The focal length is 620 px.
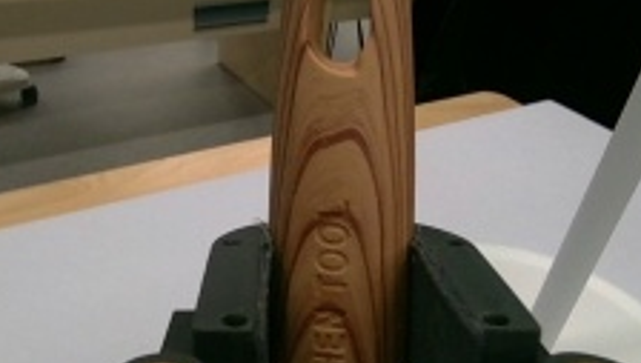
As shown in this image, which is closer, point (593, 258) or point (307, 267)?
point (307, 267)

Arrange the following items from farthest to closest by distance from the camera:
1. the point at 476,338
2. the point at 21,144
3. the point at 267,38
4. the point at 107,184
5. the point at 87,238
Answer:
the point at 267,38 > the point at 21,144 > the point at 107,184 > the point at 87,238 > the point at 476,338

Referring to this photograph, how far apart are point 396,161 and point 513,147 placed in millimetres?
551

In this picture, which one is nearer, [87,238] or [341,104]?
[341,104]

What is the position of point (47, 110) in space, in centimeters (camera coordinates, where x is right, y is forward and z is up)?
(-85.7, 191.2, 22.3)

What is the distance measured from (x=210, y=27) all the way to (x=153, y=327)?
138.5 cm

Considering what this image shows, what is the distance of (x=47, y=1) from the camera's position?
1.38 m

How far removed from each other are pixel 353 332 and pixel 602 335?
351 mm

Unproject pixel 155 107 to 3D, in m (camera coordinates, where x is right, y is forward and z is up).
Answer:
(-0.534, 2.004, 0.237)

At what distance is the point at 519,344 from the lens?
0.246 ft

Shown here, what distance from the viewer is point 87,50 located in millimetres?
1482

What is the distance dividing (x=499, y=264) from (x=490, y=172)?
145 mm

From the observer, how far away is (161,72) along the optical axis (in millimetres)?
2228

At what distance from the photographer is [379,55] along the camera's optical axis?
9.7cm

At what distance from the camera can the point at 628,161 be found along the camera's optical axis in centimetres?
29.1

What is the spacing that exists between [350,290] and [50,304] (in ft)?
1.04

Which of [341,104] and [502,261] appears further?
[502,261]

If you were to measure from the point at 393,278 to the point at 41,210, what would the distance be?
1.451 feet

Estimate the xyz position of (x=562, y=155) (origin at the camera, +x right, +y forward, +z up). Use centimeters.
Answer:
(22.8, 61.5, 2.3)

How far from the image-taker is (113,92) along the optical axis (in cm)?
205.9

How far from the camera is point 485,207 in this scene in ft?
1.70

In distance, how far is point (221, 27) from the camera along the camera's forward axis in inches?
65.26

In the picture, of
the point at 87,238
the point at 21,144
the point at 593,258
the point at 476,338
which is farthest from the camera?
the point at 21,144
